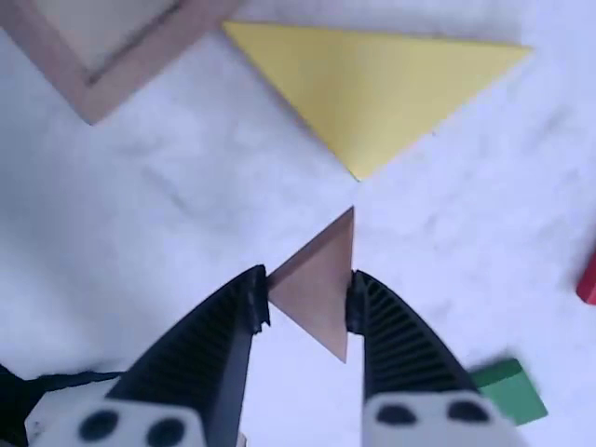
Prompt: Point 525,401 — depth, in mm?
Response: roughly 198 mm

Prompt: In this picture, how far from the camera is point 156,145, in mm?
Response: roughly 156 mm

Prompt: Between point 315,401 and point 413,376, what's the distance, in mm?
Response: roughly 147 mm

Prompt: Relative to the camera, is point 413,376 farther off than point 104,74?
Response: no

Prompt: How far does the camera sit from point 315,401, in mm?
Response: roughly 218 mm

Prompt: How far is point 150,42 from where the picture was taken, in mm?
Response: roughly 135 mm

